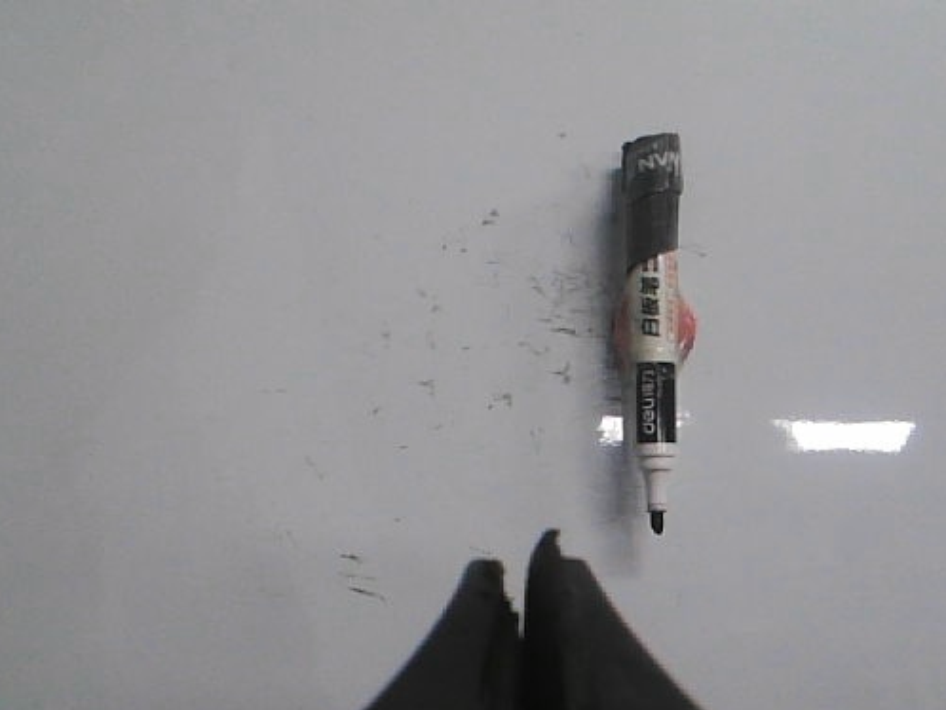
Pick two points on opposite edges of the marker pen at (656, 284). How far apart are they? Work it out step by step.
Actual size ≈ 13.1 cm
Endpoints: (646, 505), (664, 133)
Size in pixels = sqrt((664 - 646)^2 + (505 - 133)^2) = 372 px
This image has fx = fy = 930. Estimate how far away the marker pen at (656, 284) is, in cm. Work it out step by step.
Depth = focal length * actual size / size in pixels = 930 * 13.1 / 372 = 32.8 cm
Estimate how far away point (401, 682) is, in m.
0.086
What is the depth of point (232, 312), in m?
0.353
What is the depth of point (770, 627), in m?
0.339
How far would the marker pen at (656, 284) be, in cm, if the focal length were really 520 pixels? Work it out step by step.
Depth = focal length * actual size / size in pixels = 520 * 13.1 / 372 = 18.3 cm
